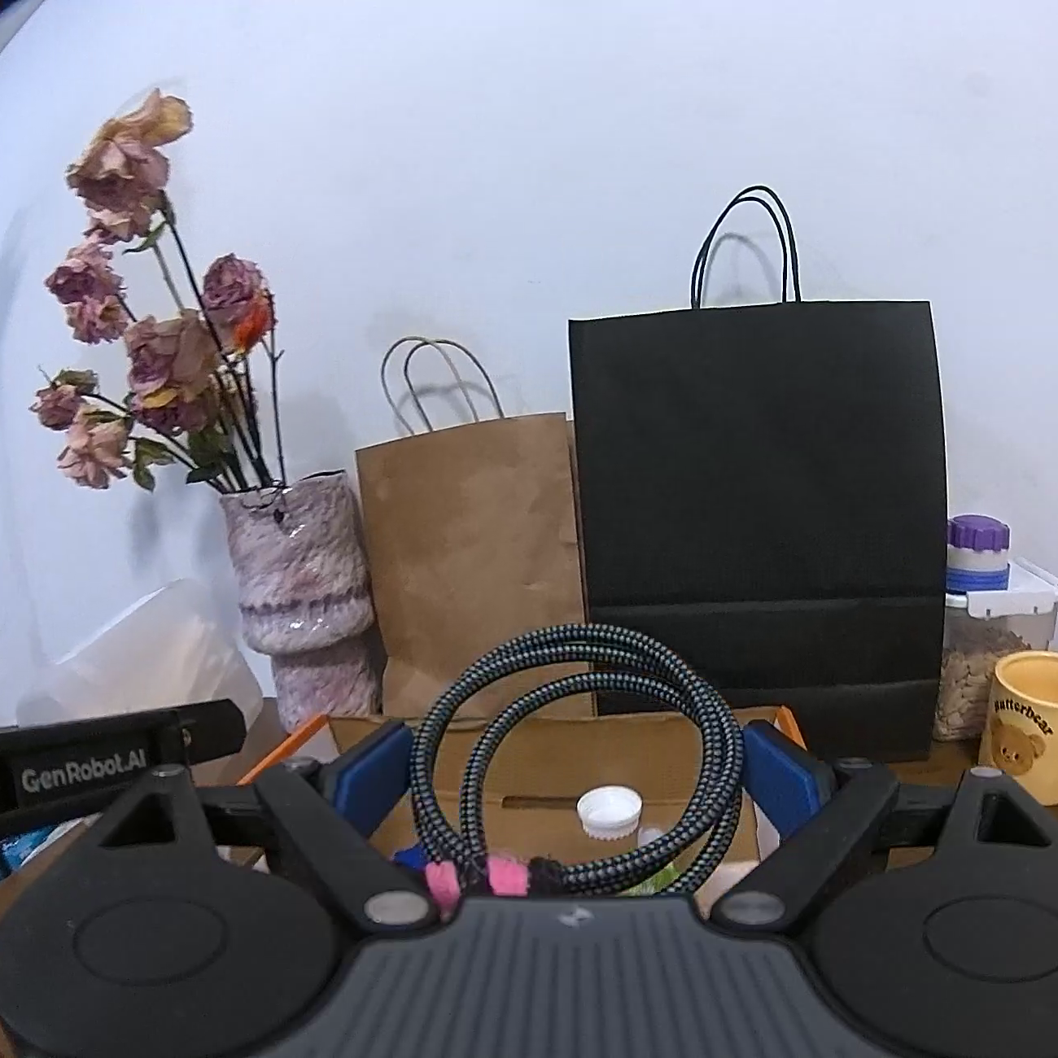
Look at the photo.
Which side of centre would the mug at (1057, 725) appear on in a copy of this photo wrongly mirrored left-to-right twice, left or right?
right
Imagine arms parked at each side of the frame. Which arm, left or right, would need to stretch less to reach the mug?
right
